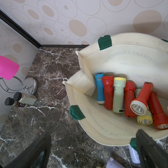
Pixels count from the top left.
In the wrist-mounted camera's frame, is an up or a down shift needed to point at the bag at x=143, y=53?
up
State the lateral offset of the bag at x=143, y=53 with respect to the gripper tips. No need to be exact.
right by 140 millimetres
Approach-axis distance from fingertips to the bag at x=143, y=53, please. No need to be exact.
220 millimetres
